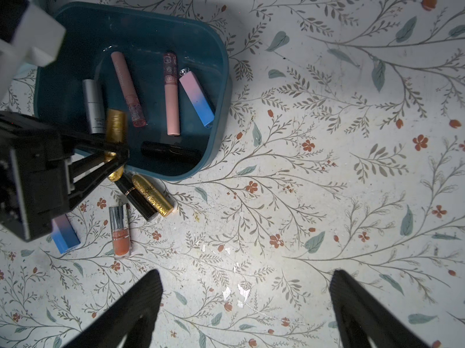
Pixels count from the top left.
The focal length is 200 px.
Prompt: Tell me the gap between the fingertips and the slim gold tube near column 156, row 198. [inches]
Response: 8.9

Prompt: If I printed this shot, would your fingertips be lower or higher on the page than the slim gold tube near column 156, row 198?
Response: Lower.

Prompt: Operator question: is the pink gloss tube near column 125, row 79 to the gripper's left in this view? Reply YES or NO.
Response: YES.

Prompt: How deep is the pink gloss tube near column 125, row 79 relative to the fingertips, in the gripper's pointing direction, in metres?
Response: 0.234

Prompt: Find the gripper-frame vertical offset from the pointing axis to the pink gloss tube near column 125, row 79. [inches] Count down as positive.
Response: -2.9

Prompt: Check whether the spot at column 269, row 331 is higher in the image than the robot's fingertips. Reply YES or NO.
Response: NO.

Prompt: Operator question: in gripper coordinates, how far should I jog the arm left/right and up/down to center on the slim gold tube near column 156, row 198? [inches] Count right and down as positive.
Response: -5.3, 2.7

